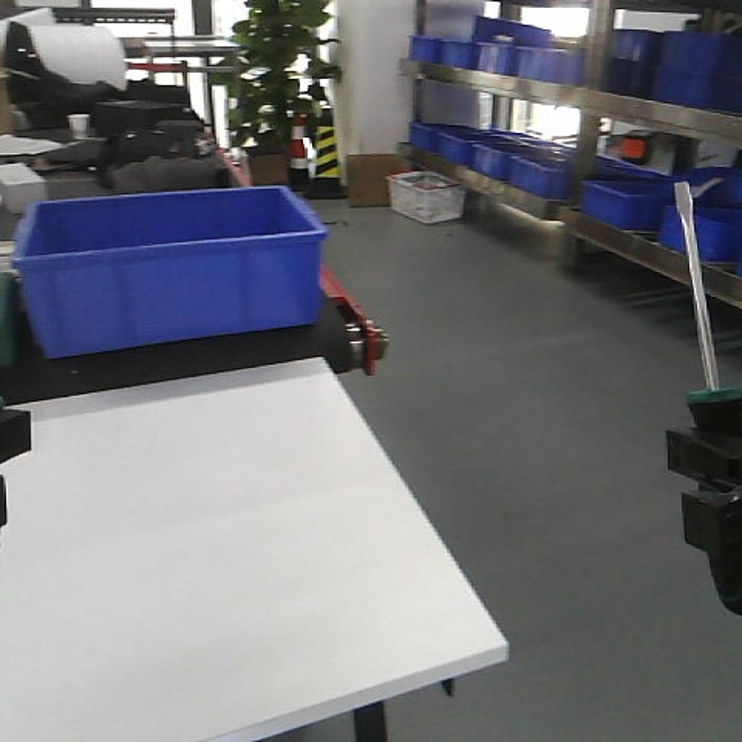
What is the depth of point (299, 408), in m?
1.17
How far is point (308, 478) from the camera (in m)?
1.00
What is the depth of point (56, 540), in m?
0.89
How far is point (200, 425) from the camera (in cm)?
111.2
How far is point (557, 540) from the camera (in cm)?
203.2
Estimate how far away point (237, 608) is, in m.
0.79
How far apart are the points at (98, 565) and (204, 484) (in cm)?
17.5
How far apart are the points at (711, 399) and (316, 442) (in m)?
0.77
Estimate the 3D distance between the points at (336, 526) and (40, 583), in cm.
32.5
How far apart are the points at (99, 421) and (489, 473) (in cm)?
140.7
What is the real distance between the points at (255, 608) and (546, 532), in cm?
137.8
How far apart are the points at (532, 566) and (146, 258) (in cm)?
123.9
